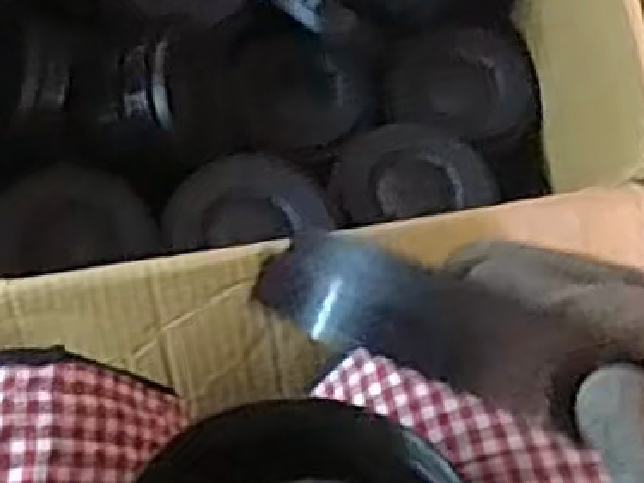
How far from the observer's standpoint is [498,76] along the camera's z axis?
34.43 inches

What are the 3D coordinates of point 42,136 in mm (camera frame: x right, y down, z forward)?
(-191, -72, 723)

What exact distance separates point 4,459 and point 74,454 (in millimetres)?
27

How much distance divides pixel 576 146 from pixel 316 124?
196 mm

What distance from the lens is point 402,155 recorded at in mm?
804

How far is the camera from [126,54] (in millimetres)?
735

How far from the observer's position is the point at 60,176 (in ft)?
2.367

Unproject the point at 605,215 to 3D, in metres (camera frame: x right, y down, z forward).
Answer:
(0.156, -0.015, 0.606)

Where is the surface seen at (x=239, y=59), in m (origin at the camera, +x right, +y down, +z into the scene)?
(-0.065, -0.142, 0.826)

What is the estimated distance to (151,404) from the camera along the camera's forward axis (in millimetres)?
482

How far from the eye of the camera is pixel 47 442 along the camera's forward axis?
1.402 ft

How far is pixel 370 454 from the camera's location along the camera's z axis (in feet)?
1.340

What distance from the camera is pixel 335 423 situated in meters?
0.409

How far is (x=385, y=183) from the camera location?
0.795 m
